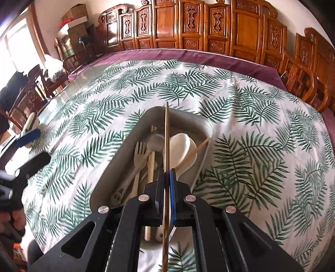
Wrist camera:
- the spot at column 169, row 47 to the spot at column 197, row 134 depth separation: 731 mm
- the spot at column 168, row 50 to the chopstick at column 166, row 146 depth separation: 745 mm
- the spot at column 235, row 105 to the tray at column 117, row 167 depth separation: 95 mm
